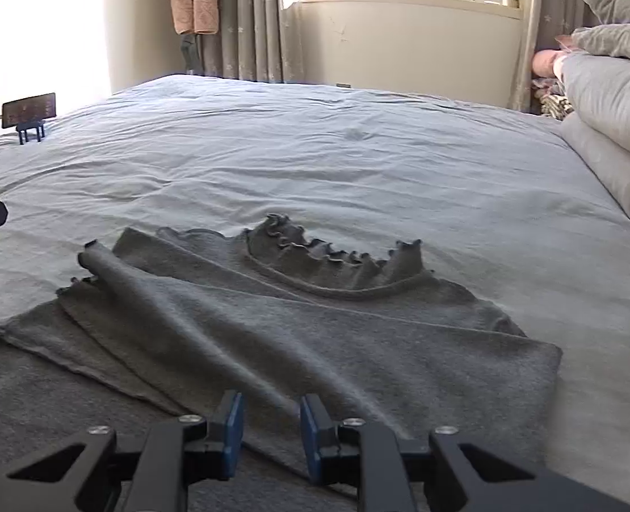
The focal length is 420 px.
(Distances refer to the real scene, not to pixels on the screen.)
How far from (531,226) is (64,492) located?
455mm

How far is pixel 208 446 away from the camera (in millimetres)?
87

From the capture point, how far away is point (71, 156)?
661mm

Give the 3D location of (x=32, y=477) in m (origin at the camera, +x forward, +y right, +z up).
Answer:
(0.059, -0.054, -0.042)

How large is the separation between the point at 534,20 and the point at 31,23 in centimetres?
240.2

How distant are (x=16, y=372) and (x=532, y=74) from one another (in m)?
2.267

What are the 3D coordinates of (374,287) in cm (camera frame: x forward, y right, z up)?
(29.9, 4.2, -2.2)

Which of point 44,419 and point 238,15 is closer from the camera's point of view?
point 44,419

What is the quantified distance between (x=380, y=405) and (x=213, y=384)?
3.40 inches

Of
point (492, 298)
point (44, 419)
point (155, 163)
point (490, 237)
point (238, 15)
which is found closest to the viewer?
point (44, 419)

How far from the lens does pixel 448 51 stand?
2.037 m

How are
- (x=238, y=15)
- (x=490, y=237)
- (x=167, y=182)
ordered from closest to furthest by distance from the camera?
(x=490, y=237), (x=167, y=182), (x=238, y=15)

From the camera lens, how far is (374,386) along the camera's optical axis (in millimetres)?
213

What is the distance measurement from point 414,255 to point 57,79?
2.113m

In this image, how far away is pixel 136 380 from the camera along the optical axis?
0.675 feet

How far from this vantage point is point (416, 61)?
6.995ft

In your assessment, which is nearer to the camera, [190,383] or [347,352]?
[190,383]

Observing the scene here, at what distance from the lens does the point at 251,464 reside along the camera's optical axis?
0.168 m

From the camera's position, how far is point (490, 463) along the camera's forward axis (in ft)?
0.245

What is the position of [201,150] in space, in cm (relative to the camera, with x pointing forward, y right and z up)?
(63.8, -17.5, 16.9)

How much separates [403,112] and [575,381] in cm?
83.1

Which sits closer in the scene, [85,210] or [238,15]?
[85,210]

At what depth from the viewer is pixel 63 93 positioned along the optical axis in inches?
68.94
